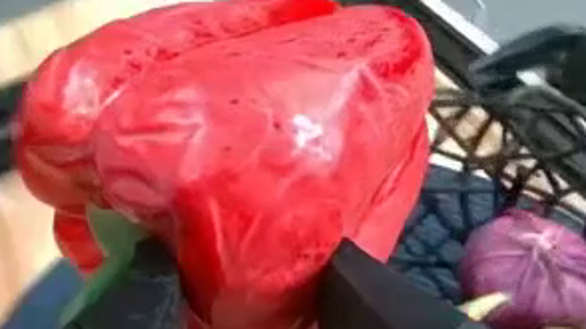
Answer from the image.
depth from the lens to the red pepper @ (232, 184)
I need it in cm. About 9.1 cm
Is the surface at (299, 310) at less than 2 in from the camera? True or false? False
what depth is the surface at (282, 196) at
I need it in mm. About 93 mm
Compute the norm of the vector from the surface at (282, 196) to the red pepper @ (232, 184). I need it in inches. About 0.3 in
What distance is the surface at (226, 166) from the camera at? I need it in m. About 0.091 m
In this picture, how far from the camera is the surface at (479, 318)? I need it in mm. About 216 mm
